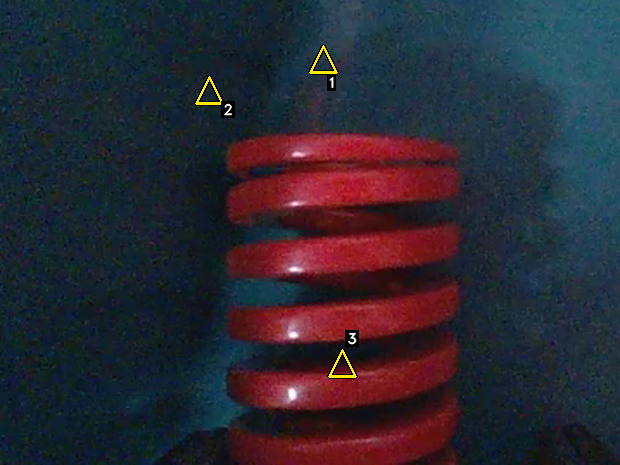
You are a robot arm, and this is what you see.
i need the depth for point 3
0.077 meters.

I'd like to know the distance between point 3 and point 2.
0.036 meters.

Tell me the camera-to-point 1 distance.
0.100 meters.

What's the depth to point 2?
0.083 meters.

